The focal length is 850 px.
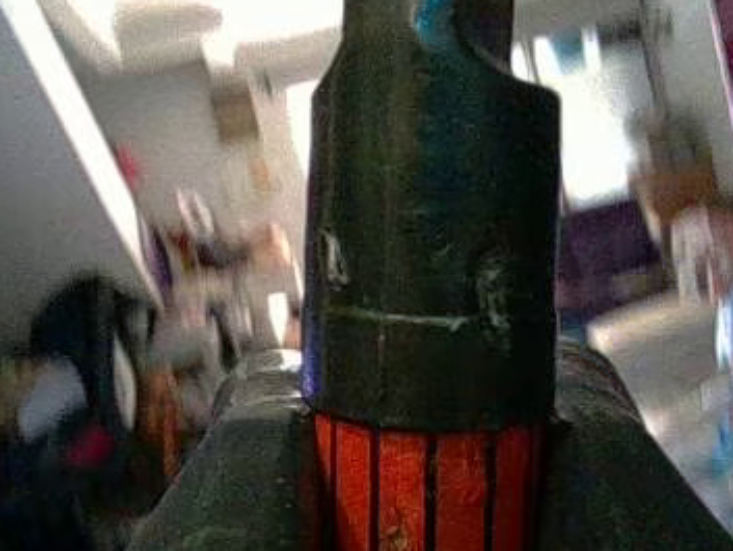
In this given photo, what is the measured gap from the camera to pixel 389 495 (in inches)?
2.67

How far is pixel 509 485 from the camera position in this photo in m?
0.068

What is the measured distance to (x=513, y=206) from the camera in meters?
0.067

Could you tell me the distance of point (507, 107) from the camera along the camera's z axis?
6.6cm

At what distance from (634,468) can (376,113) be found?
35 millimetres

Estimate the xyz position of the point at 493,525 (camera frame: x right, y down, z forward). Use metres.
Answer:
(0.011, 0.021, 0.069)

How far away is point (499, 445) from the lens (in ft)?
0.221

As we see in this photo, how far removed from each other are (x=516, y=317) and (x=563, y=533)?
18 millimetres

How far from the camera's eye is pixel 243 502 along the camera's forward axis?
64 millimetres

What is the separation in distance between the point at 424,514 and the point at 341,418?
1.0 centimetres

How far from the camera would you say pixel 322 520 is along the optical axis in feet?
0.230

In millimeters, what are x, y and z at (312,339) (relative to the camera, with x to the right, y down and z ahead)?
(-5, 6, 71)

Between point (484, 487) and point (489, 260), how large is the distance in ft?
0.061

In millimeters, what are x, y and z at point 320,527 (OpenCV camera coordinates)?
(-4, 21, 69)

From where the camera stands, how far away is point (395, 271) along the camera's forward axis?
6.6 centimetres

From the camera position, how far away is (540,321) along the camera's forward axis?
69 mm

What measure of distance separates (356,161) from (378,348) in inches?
0.59
